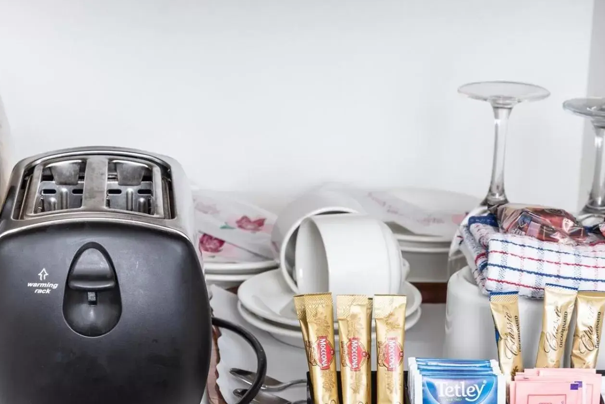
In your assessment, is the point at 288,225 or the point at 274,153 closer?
the point at 288,225

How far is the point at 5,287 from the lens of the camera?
635 mm

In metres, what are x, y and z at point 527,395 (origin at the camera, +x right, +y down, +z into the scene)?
(0.18, 0.16, 0.67)

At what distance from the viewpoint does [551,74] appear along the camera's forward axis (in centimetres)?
131

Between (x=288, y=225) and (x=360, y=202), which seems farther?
(x=360, y=202)

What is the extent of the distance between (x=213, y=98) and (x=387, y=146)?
0.29 meters

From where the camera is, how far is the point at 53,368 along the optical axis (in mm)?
644

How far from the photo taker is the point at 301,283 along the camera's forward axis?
952 millimetres

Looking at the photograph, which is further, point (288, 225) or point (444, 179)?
point (444, 179)

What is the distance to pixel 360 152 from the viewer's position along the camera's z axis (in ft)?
4.33

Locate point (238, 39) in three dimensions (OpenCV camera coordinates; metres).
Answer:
(-0.10, -0.25, 1.25)

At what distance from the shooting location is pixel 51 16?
47.8 inches

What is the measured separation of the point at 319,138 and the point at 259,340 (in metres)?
0.46

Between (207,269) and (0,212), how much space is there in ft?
1.14

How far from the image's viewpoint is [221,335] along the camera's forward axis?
92 cm

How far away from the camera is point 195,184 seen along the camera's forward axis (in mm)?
1317

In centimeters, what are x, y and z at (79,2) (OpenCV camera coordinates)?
(-33, -30, 121)

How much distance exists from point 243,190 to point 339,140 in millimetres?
174

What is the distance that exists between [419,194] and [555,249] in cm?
49

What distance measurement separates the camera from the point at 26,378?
649 millimetres

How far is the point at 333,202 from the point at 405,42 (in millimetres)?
380
